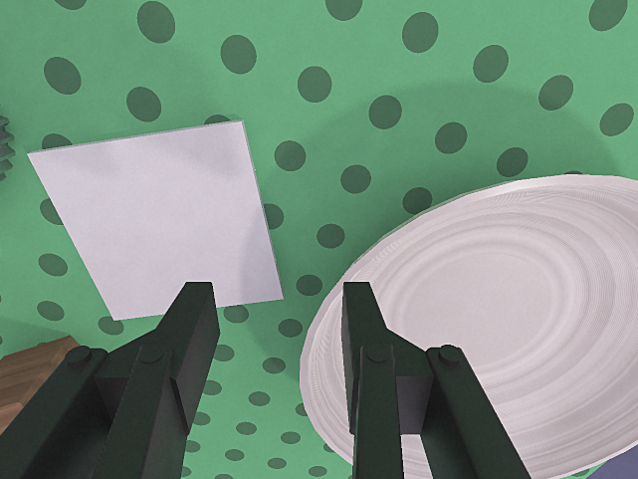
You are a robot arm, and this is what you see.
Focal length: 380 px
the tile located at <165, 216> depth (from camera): 161 mm
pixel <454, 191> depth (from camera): 162 mm
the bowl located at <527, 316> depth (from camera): 191 mm
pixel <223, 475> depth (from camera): 261 mm
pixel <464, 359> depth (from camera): 79 mm
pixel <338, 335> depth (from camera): 174 mm
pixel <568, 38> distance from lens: 134 mm
